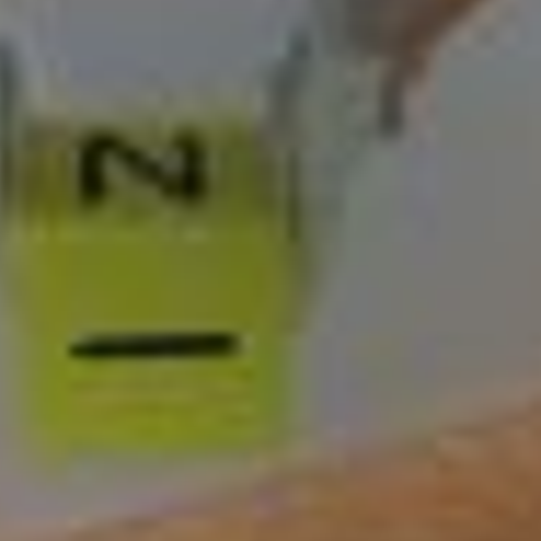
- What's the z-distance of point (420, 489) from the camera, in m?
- That's 0.455 metres.
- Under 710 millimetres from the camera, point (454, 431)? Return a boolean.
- true
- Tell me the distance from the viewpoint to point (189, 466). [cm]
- Approximately 42.7 centimetres.
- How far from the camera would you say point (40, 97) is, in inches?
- Point (40, 97) sits about 11.8 inches away.
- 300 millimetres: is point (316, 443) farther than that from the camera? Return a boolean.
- true
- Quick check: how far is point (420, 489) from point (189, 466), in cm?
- 8.9 centimetres or so.
